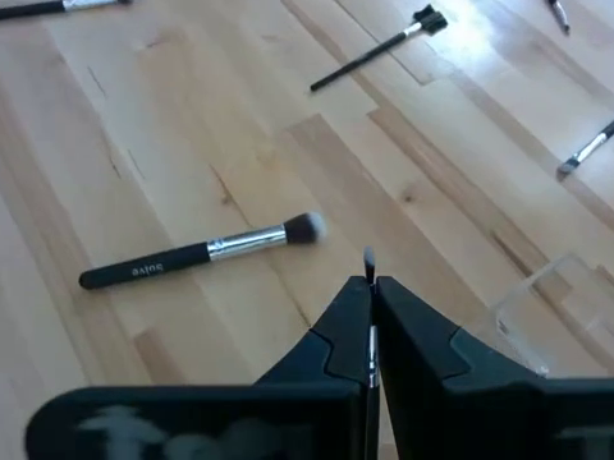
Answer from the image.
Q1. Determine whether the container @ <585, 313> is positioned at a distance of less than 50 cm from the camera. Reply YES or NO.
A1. YES

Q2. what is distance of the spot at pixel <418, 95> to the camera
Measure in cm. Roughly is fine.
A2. 32 cm

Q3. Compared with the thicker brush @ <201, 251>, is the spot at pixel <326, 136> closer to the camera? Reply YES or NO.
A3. NO

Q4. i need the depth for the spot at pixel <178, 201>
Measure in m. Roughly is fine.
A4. 0.27 m

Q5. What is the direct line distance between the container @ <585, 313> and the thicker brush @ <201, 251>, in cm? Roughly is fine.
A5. 24 cm

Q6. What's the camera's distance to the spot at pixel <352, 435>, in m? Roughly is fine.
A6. 0.04 m

